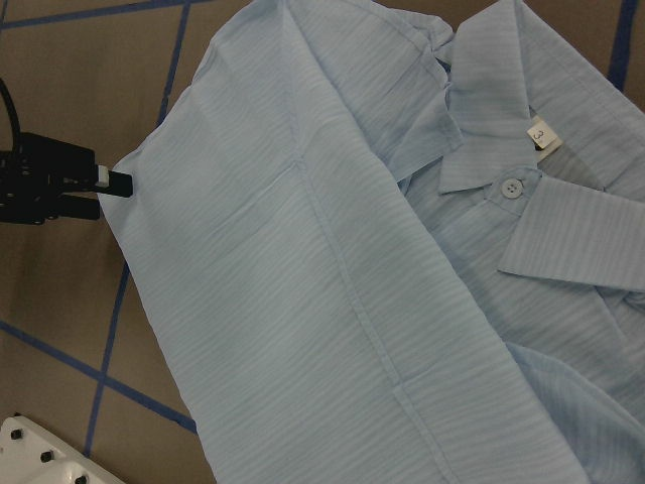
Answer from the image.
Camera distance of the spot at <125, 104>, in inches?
Approx. 19.5 inches.

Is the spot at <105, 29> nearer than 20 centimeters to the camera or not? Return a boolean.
False

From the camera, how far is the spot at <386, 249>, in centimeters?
Approx. 33.0 centimeters.

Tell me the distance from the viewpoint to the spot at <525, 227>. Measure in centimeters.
Approx. 28.6 centimeters.

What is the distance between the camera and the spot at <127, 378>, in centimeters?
Approx. 43.9 centimeters.

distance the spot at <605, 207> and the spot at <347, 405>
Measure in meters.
Approx. 0.206 meters.

